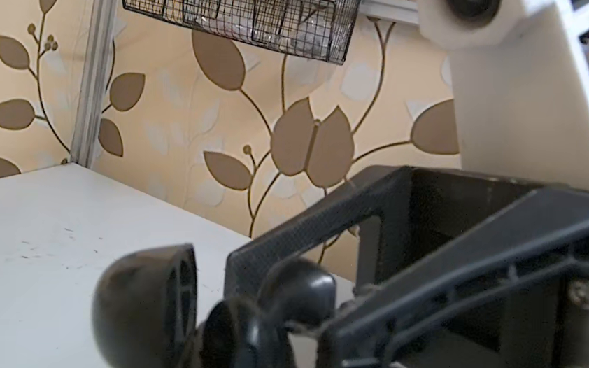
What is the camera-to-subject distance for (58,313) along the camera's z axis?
1.597 feet

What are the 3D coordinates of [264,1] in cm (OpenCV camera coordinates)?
(-5.4, -27.9, 74.8)

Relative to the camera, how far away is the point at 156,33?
34.84 inches

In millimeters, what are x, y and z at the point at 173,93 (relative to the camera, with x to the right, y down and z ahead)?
(-244, -169, 895)

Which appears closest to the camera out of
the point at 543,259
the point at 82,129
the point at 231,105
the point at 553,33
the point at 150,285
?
the point at 150,285

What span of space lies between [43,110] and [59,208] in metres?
0.233

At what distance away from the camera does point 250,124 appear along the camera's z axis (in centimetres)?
86.1

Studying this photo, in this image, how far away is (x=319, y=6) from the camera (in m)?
0.730

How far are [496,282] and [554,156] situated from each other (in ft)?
0.202

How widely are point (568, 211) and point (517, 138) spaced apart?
4.5 centimetres

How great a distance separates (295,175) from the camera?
0.852 m

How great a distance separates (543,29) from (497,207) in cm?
5.0

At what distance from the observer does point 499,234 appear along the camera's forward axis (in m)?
0.118

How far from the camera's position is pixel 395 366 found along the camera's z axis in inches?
4.16

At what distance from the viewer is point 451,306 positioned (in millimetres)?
109

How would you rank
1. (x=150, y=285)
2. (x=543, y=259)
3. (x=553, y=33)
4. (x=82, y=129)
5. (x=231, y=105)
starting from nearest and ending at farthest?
(x=150, y=285) → (x=543, y=259) → (x=553, y=33) → (x=231, y=105) → (x=82, y=129)

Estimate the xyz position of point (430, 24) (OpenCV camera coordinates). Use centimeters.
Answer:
(4.2, -4.8, 15.4)

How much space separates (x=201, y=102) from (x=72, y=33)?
279 mm

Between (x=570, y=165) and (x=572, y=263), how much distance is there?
0.047 m

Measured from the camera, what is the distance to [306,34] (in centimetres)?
72.3

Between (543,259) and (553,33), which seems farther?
(553,33)

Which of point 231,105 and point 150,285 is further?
point 231,105
